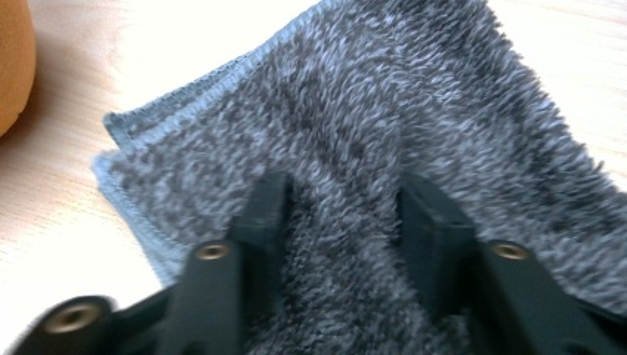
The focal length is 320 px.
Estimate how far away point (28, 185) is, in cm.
12.2
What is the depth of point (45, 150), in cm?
12.8
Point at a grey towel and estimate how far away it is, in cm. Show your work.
Location: (355, 111)
Opposite edges: (96, 177), (607, 177)
Span in the image = 607 - 96 = 511 px
Real span ≈ 14.5 cm
Depth = focal length × real span / span in the image = 320 × 14.5 / 511 = 9.1 cm
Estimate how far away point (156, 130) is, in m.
0.099
